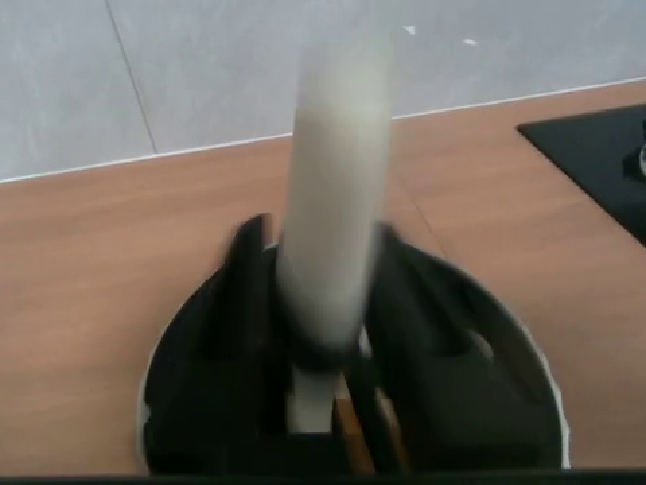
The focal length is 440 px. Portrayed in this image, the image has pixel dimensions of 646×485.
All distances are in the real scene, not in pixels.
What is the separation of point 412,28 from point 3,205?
56.9cm

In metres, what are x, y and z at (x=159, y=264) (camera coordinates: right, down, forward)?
(-0.176, 0.024, 0.455)

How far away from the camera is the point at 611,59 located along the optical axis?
2.074 ft

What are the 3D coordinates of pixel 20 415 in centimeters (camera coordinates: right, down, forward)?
(-24.6, 14.1, 33.1)

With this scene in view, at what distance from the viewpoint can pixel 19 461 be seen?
0.307 metres

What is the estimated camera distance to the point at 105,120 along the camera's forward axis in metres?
0.574

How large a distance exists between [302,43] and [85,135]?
0.321 metres

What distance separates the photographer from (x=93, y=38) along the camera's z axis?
49.9 centimetres

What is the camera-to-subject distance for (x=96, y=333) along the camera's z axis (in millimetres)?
390

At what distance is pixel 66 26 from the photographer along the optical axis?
482 mm

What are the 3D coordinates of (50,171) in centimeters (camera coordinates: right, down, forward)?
(-39.0, -10.2, 59.2)

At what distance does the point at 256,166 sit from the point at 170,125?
141 mm

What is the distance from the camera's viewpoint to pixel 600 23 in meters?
0.603

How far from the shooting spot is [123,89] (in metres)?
0.551

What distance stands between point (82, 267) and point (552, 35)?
0.656 m

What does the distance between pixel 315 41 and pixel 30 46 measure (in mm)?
344

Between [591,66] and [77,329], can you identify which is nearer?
[77,329]

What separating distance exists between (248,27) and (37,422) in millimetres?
475

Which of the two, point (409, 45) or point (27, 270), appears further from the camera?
point (409, 45)

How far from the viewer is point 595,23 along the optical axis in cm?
60.4
